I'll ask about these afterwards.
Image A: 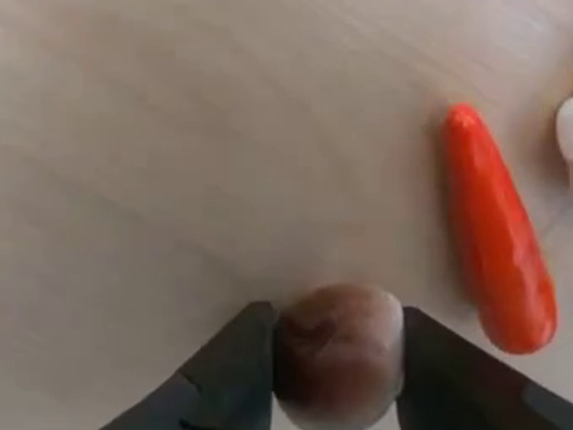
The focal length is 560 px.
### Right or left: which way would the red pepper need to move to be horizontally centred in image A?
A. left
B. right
A. left

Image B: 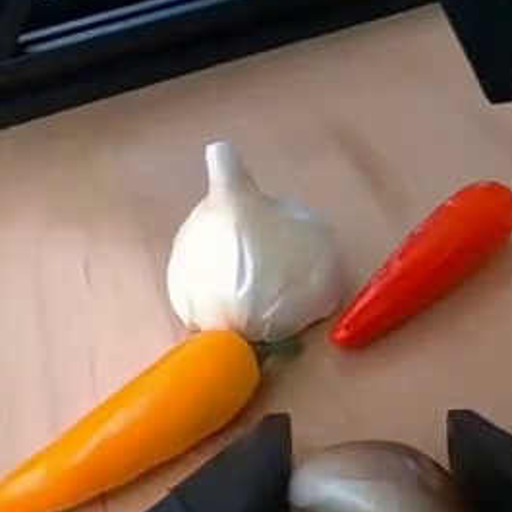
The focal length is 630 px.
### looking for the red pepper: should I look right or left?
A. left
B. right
B. right

